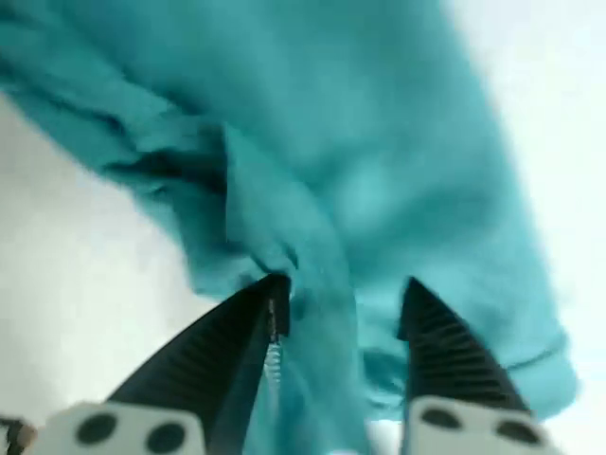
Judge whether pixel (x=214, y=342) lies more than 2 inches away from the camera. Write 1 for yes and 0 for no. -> 1
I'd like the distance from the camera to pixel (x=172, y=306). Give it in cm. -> Approximately 18.3 centimetres.
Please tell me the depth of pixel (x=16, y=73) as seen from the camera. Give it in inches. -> Approximately 5.2 inches.
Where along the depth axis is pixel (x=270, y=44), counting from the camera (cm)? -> Approximately 13.3 centimetres.
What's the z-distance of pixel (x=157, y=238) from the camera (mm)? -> Approximately 168 millimetres.
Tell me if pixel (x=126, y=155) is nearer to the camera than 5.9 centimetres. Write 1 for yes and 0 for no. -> 0
